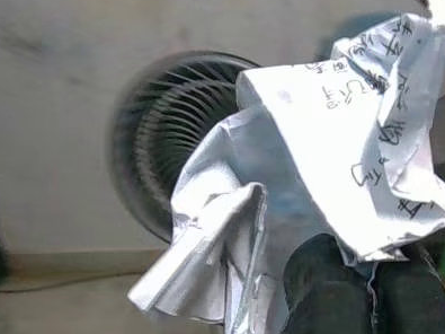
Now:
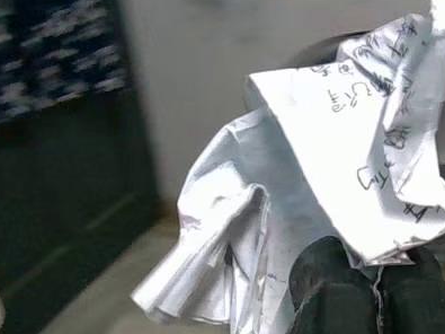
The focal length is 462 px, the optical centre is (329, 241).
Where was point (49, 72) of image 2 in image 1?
out of view
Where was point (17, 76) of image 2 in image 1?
out of view
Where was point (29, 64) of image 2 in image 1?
out of view
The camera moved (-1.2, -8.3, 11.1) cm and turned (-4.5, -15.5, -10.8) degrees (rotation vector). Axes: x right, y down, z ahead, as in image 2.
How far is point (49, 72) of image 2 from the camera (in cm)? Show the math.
Same point in image 1: out of view, so can't triangulate
Depth by eye ≈ 97.4 cm
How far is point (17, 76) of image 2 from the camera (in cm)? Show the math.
Same point in image 1: out of view, so can't triangulate
Depth by eye ≈ 91.2 cm
